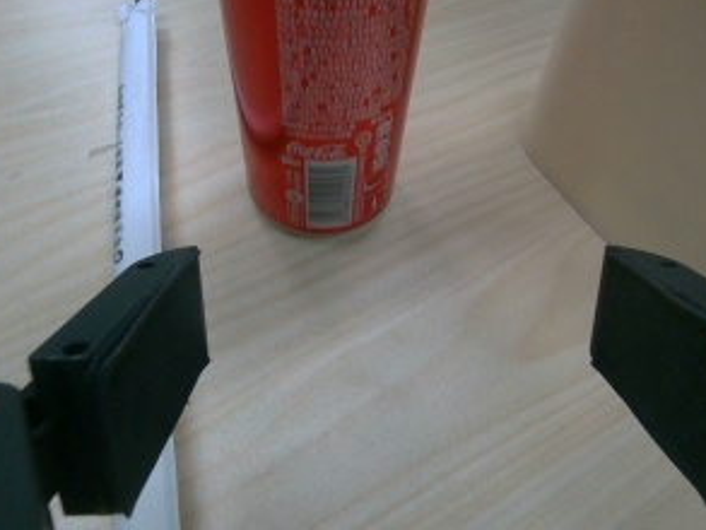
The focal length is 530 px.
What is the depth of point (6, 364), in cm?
15.9
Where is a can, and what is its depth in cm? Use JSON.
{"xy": [324, 8], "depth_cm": 12.8}
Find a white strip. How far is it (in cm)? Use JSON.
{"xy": [136, 227], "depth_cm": 17.8}
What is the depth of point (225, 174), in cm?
20.9
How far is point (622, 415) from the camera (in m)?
0.164
